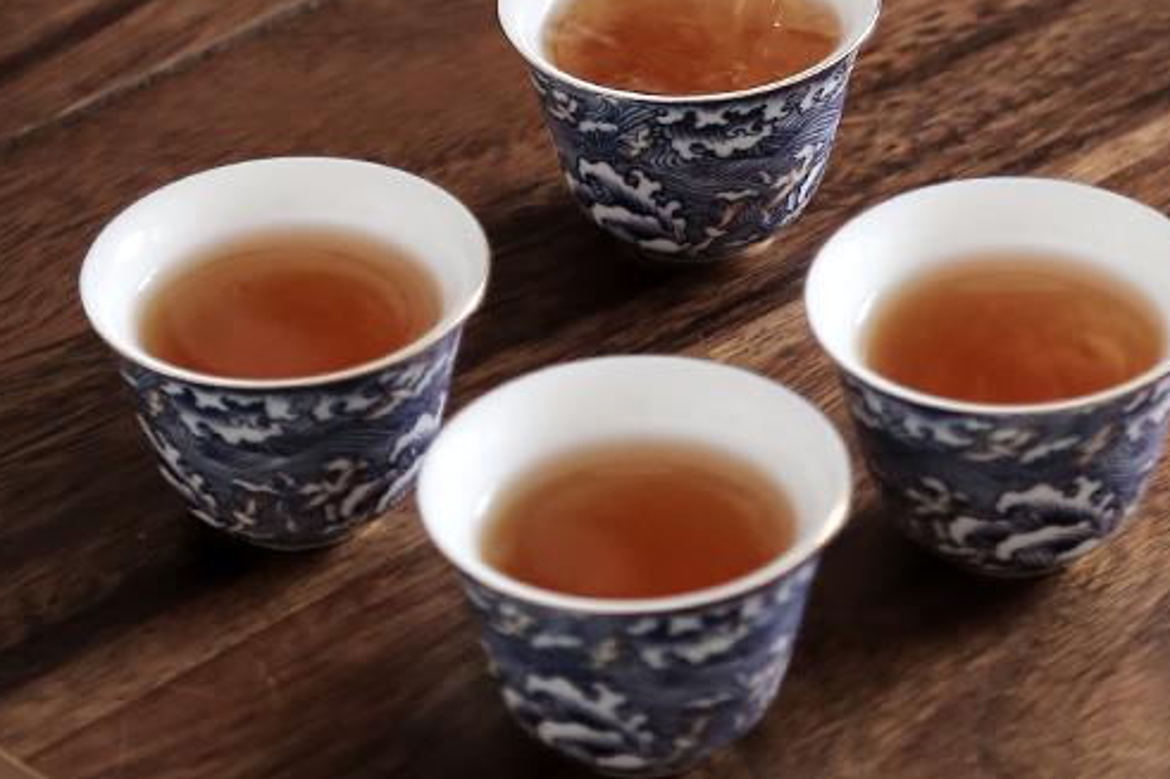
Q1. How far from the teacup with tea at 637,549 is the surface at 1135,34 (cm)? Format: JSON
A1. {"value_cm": 19.4}

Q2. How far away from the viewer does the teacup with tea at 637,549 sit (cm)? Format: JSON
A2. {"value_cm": 62.5}

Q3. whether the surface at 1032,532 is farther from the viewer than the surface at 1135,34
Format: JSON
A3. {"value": false}

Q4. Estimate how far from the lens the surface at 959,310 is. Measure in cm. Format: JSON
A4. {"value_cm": 66.7}

